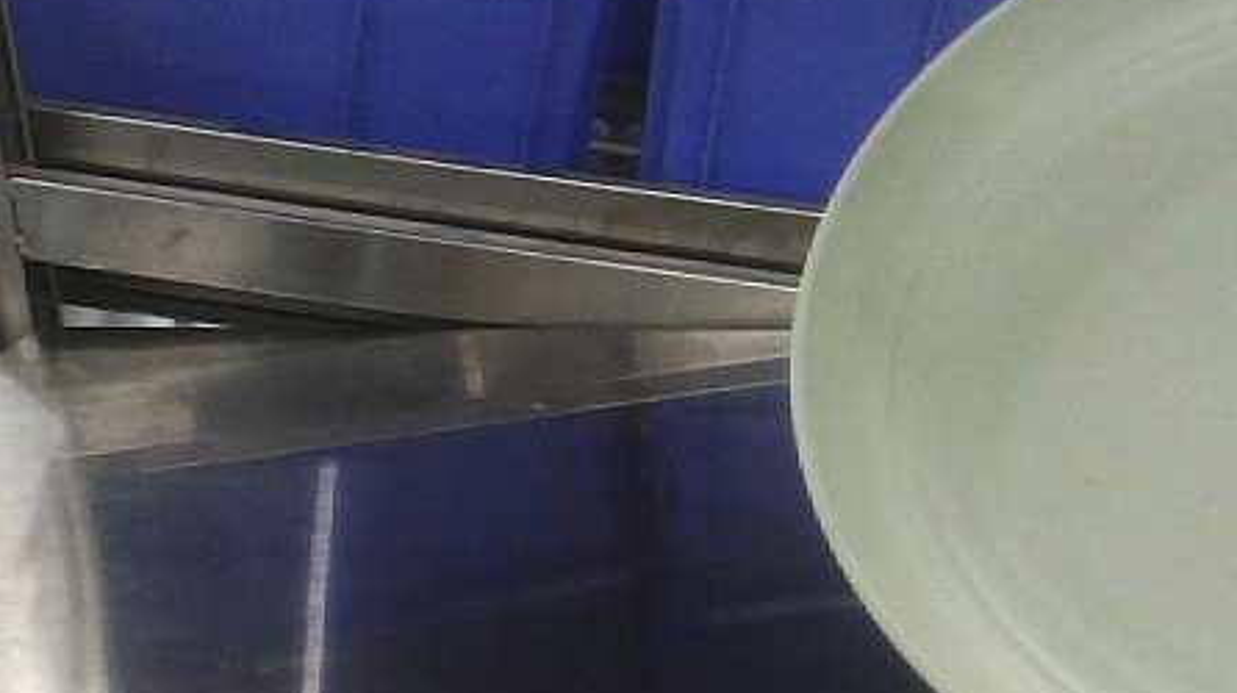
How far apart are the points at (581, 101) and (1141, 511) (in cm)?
57.1
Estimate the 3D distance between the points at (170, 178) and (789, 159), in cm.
31.8
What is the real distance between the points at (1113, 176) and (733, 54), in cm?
41.9
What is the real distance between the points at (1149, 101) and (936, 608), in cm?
13.7
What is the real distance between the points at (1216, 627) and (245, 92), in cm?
63.8
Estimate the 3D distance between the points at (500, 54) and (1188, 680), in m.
0.602
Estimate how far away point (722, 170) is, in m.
0.708
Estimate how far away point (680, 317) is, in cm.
66.3
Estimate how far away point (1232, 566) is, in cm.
25.1
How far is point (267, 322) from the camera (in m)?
0.749
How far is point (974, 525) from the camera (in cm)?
27.4
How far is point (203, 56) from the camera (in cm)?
73.9
